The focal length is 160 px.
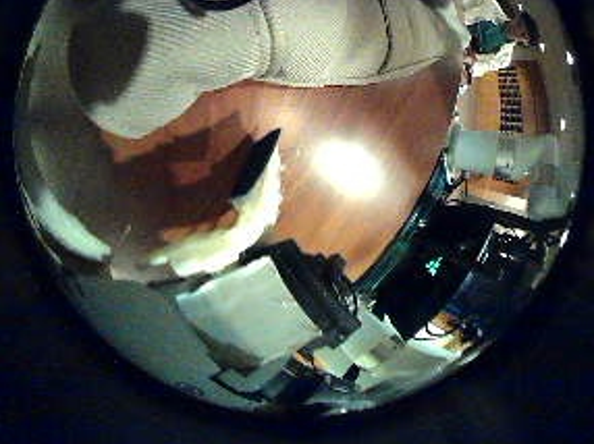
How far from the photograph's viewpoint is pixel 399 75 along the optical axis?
5.4 centimetres

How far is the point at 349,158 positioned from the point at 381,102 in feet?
0.131

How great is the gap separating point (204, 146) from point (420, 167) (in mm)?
161

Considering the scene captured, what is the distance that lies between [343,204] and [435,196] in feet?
1.152

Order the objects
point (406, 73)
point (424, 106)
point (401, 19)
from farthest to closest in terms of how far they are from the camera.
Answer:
point (424, 106), point (406, 73), point (401, 19)

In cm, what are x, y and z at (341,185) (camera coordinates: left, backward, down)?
(-2.4, -8.5, -1.8)

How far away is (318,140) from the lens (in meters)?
0.064

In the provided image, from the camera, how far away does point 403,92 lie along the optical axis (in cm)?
6.7

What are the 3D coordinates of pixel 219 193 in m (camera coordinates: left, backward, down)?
(0.032, -0.063, -0.009)

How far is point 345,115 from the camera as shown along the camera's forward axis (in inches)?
2.42

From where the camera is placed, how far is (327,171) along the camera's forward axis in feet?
0.248

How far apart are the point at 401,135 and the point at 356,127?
0.153 ft

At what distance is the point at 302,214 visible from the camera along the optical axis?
0.084 meters

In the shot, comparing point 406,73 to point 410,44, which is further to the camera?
point 406,73

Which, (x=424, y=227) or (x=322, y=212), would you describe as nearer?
(x=322, y=212)

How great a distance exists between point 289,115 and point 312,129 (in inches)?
0.50

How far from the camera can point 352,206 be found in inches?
3.81

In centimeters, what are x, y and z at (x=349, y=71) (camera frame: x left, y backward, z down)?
(-2.2, -3.9, -5.5)

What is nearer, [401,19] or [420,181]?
[401,19]

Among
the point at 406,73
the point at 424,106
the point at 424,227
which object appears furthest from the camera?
the point at 424,227

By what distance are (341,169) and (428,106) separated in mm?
110

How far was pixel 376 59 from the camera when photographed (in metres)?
0.037

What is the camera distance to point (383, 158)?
0.088m
